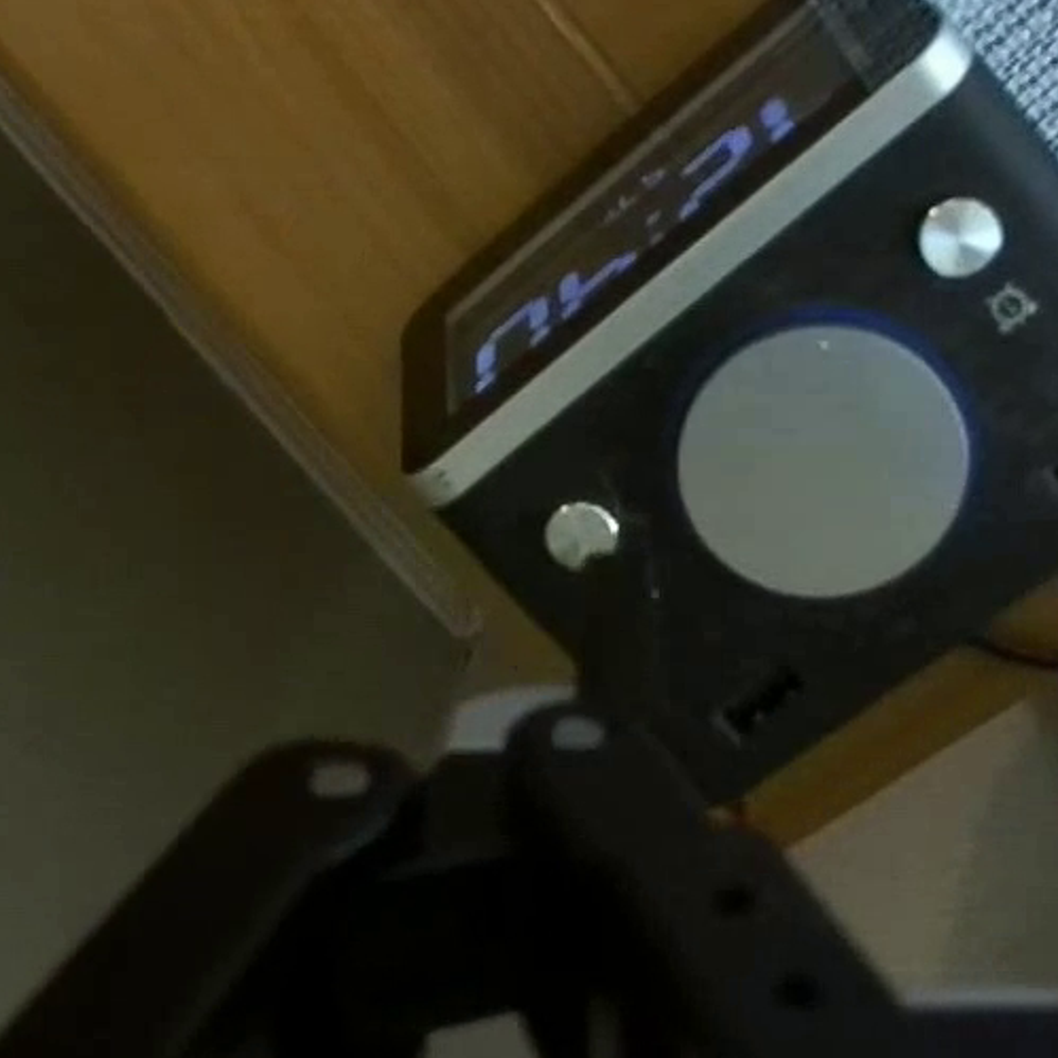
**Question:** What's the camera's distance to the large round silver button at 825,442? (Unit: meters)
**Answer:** 0.208 m

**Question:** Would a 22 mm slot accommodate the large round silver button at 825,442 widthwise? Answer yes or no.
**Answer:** no

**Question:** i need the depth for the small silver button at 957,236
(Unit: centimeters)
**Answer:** 20.1 cm

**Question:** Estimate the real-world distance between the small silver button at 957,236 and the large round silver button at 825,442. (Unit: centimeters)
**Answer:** 3.2 cm

